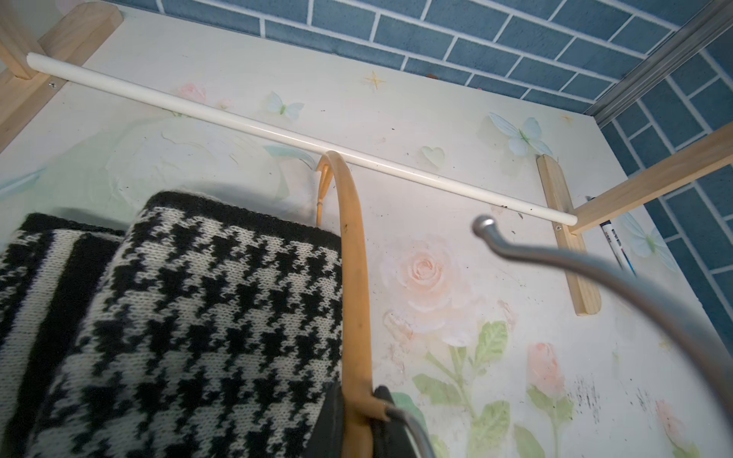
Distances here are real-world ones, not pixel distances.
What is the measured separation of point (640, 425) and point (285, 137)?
46.0cm

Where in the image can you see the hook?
[575, 264]

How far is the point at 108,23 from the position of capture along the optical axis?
0.905 feet

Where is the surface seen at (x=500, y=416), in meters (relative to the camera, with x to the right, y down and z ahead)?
(0.126, 0.141, 0.226)

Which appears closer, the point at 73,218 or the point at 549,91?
the point at 73,218

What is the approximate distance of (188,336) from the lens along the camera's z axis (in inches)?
5.77

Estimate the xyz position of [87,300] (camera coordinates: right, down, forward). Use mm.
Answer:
(-178, 34, 168)

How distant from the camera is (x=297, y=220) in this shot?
24.6 cm

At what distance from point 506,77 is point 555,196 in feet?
0.774

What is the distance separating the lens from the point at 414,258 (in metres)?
0.264

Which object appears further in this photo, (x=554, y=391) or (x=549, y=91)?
(x=549, y=91)

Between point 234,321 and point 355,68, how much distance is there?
0.351m

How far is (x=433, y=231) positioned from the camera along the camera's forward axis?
0.284 meters

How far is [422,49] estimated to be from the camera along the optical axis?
399 millimetres

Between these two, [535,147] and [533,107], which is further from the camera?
[533,107]

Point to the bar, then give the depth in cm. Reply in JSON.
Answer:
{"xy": [305, 143], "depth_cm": 27.5}

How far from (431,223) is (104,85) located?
1.128 feet

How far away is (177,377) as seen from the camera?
14.0 cm

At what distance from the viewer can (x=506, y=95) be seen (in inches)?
18.71
